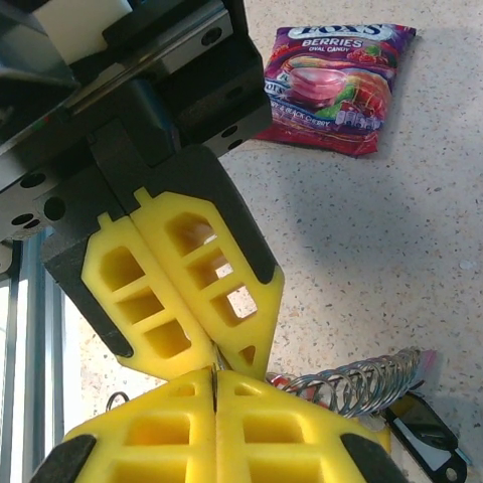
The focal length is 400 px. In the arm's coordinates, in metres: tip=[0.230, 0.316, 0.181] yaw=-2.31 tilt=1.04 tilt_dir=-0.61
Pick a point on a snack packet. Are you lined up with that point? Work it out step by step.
Snack packet: at (331, 74)
Where the gripper would land if it went straight down: (276, 452)
Error right in the picture ≈ 0.076 m
Error up in the picture ≈ 0.288 m
Picture right, in the arm's axes = (cos(yaw), sin(yaw)) = (cos(-2.31), sin(-2.31)) = (-0.674, -0.739)
Picture up, in the arm's axes = (-sin(yaw), cos(yaw)) = (0.739, -0.674)
Move = error right · picture right + error up · picture up = 0.076 · (-0.674, -0.739) + 0.288 · (0.739, -0.674) = (0.162, -0.250) m
New position = tip + move = (0.230, 0.316) + (0.162, -0.250) = (0.392, 0.066) m
Distance to move = √(0.162² + (-0.250)²) = 0.298 m
Lined up (within 0.02 m)? 0.298 ≥ 0.02, so no
